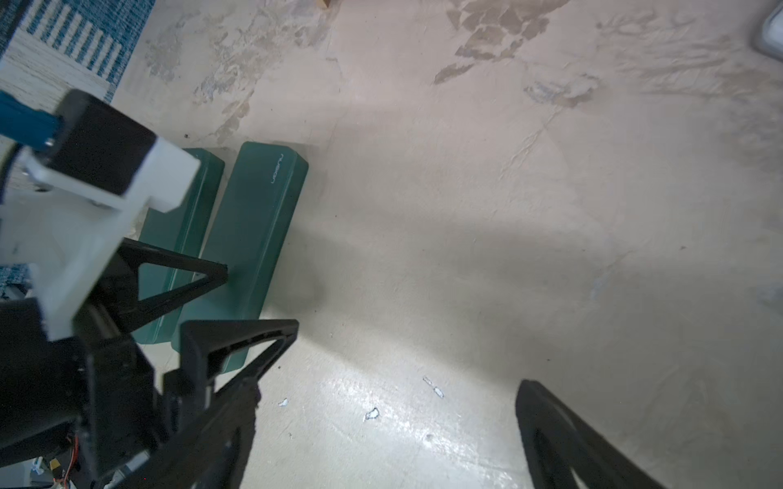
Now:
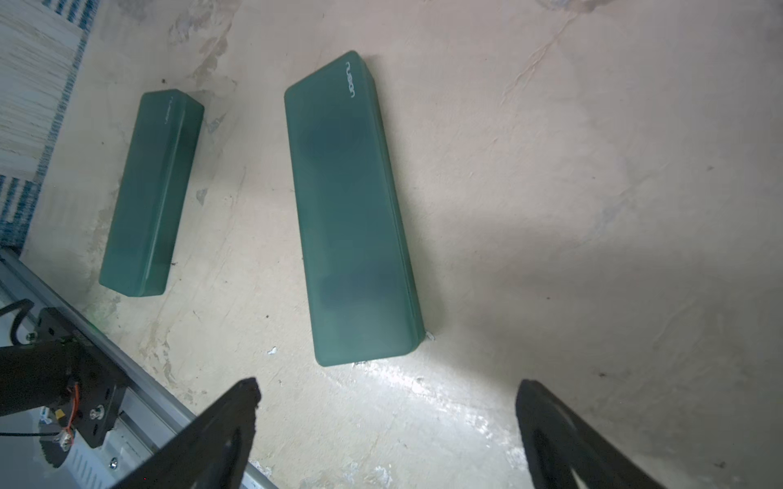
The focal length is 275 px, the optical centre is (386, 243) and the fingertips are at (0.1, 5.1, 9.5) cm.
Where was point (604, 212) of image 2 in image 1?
[594, 282]
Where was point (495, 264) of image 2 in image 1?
[498, 325]
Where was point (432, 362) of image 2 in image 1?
[440, 418]
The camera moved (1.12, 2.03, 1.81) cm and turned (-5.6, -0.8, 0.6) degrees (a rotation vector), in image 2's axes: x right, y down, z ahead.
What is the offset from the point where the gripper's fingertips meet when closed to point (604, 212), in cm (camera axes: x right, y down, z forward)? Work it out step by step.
Same point in image 1: (594, 282)
Lens distortion: small, but non-square pixels can throw off triangulation
Depth by eye ≈ 15.1 cm
Right of the camera = (x − centre x) × depth / focal length = (604 − 386) × 15.1 / 275 = 12.0 cm
Down from the camera = (y − centre y) × depth / focal length = (212 − 243) × 15.1 / 275 = -1.7 cm
From the fingertips = (right, down, depth) − fingertips = (12.0, -1.7, 15.1) − (0.1, 5.1, 9.5) = (11.9, -6.8, 5.6) cm
Between the fingers? no
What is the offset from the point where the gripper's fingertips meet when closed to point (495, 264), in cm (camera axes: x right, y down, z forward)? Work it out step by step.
Same point in image 1: (498, 325)
Lens distortion: small, but non-square pixels can throw off triangulation
Depth by eye ≈ 16.8 cm
Right of the camera = (x − centre x) × depth / focal length = (495 − 386) × 16.8 / 275 = 6.7 cm
Down from the camera = (y − centre y) × depth / focal length = (264 − 243) × 16.8 / 275 = 1.3 cm
From the fingertips = (right, down, depth) − fingertips = (6.7, 1.3, 16.8) − (0.1, 5.1, 9.5) = (6.6, -3.8, 7.3) cm
Between the fingers? no
